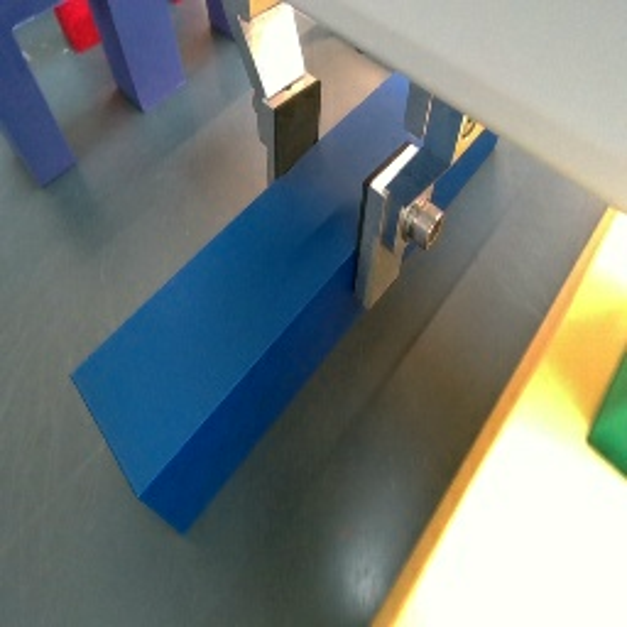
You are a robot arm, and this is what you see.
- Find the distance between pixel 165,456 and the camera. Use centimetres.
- 11 centimetres.
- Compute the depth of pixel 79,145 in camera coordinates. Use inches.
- Around 8 inches.
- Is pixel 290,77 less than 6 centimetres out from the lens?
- No.
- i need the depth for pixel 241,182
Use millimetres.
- The depth is 193 millimetres.
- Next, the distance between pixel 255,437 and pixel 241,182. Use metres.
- Best guess: 0.10 metres.
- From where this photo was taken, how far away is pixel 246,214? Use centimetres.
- 15 centimetres from the camera.
